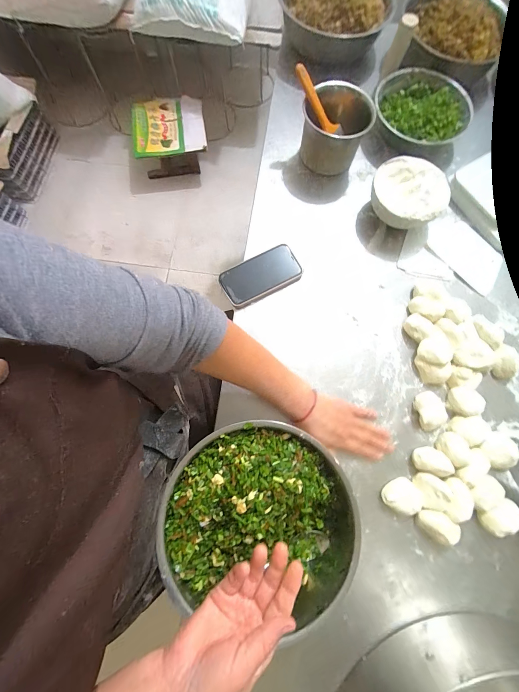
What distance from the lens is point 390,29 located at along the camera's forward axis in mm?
612

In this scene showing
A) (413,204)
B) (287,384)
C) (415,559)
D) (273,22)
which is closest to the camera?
(287,384)

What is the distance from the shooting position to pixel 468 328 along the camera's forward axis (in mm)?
472

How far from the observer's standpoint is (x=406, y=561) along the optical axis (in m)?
0.417

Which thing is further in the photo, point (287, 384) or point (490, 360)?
point (490, 360)

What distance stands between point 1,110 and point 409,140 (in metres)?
1.732

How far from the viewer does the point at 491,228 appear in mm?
548

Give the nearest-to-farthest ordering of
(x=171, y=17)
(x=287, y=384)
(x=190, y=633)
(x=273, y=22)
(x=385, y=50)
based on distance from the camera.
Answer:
(x=190, y=633), (x=287, y=384), (x=385, y=50), (x=171, y=17), (x=273, y=22)

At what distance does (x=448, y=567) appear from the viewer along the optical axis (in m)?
0.414

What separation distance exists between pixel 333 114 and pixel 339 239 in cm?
25.1

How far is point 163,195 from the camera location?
1.492 meters

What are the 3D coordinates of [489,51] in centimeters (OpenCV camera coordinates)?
(49.6, -63.7, 58.4)

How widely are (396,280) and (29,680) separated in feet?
2.058

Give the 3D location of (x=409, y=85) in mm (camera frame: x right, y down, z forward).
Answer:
(333, -579, 600)

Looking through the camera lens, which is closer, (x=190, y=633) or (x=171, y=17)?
(x=190, y=633)

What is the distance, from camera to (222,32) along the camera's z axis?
1.100 metres

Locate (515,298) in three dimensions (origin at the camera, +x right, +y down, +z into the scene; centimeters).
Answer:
(49.1, -9.1, 51.9)

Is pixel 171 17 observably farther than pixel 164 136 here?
No

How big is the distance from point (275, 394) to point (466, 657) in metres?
0.434

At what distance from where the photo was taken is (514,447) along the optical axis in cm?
44.6

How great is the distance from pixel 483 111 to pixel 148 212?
4.861 ft

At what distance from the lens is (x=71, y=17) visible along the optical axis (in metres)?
1.139

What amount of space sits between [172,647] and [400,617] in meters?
0.349
